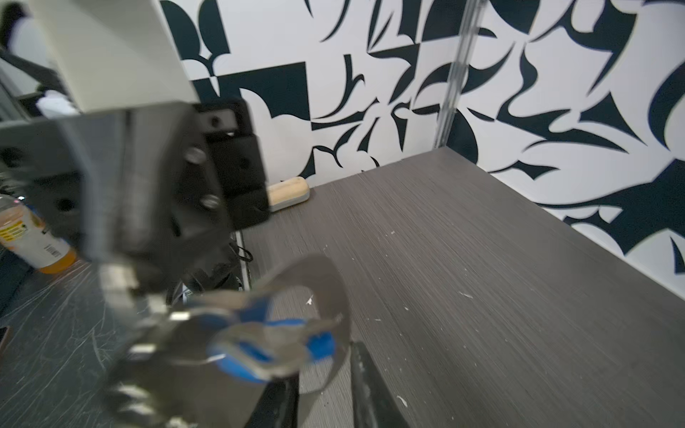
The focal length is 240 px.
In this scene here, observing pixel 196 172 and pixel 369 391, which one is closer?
pixel 369 391

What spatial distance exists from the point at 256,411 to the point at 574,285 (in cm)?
62.3

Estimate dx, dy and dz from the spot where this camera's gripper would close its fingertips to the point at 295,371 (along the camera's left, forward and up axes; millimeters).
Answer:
(9, -13, 1)

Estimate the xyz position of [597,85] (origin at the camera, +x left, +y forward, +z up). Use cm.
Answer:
(-53.9, 47.7, 24.5)

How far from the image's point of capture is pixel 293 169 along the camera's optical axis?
0.73 metres

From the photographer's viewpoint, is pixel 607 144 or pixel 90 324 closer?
pixel 90 324

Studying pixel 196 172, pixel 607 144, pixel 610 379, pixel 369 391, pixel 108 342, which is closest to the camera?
pixel 369 391

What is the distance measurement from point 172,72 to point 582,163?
76.2cm

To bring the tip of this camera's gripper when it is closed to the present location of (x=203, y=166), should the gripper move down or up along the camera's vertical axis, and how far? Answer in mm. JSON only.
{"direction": "up", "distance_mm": 72}

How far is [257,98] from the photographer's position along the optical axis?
581 mm

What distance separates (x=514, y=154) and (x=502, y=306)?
43.2 cm

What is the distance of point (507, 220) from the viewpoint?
1.883 feet

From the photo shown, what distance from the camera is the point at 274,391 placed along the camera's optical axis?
0.239 feet

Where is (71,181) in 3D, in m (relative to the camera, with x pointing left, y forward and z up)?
(0.111, 0.104, 0.015)

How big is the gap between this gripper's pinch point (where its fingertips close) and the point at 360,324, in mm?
355

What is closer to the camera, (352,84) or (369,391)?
(369,391)

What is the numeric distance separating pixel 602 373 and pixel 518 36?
0.66 meters

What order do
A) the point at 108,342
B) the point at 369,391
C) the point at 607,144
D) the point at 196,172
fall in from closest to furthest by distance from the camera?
the point at 369,391 → the point at 196,172 → the point at 108,342 → the point at 607,144

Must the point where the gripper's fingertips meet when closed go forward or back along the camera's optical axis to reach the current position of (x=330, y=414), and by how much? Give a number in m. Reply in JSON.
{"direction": "forward", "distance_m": 0.240}

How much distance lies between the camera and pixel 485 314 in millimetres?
420

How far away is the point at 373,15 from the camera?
0.57 m

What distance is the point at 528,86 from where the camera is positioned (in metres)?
0.58

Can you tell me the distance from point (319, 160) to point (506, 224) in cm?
51.8

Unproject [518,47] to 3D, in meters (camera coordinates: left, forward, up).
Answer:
(-0.467, 0.582, 0.387)

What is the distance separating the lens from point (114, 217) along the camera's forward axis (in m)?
0.06

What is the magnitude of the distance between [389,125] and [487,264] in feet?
1.57

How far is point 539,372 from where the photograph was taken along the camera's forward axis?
0.35 m
